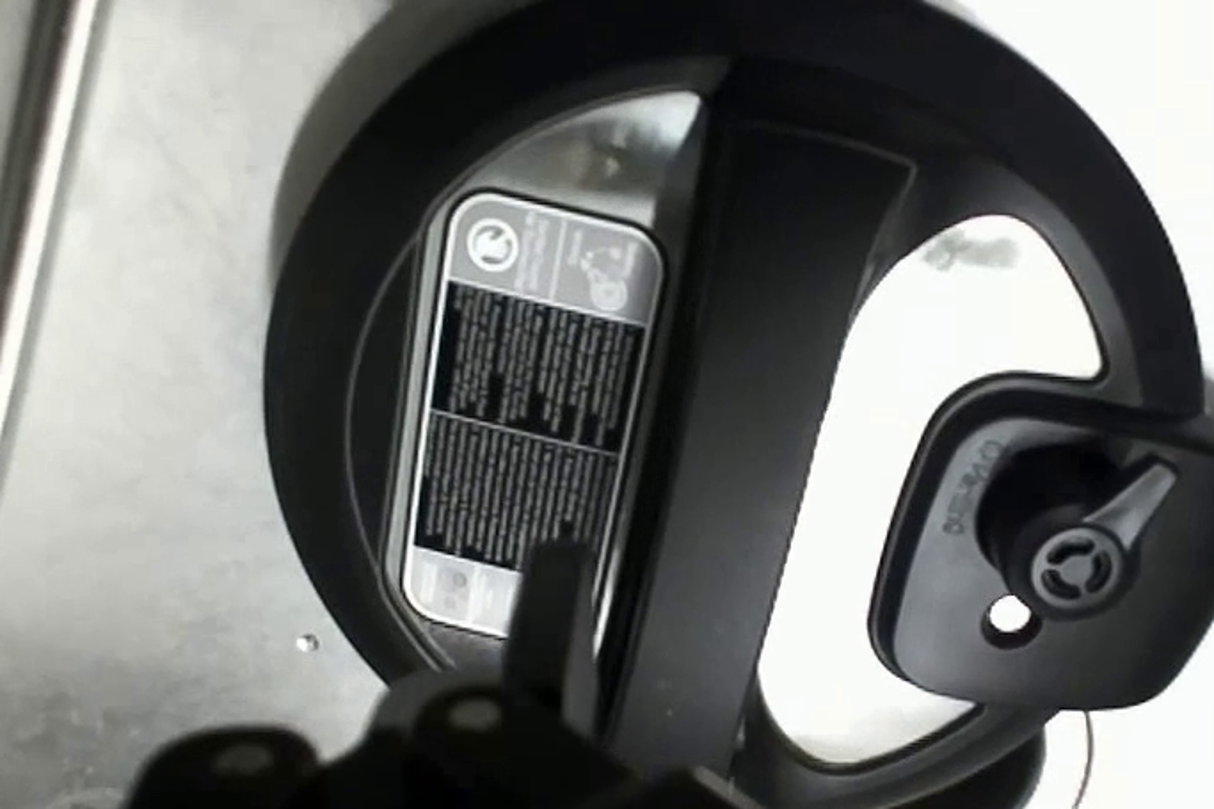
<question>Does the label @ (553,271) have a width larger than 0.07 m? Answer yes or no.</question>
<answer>no</answer>
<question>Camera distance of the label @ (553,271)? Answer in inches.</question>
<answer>11.0 in</answer>
